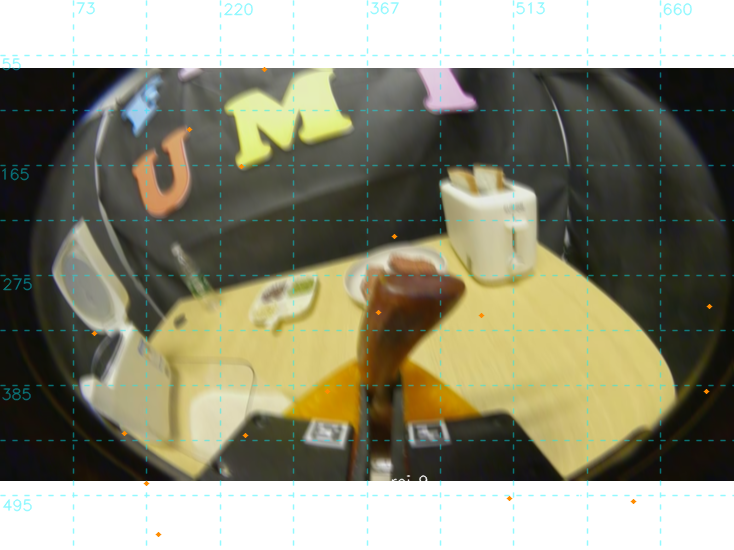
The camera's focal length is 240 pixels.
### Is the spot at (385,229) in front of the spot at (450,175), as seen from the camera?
No.

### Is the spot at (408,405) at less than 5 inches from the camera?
Yes.

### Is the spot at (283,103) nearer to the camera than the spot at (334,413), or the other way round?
The spot at (334,413).

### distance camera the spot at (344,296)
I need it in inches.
17.6 inches.

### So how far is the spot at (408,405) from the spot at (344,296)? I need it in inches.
14.4 inches.

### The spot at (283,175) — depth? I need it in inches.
21.6 inches.

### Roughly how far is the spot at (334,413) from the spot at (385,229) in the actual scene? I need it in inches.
23.1 inches.

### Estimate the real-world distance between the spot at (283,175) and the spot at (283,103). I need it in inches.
10.2 inches.

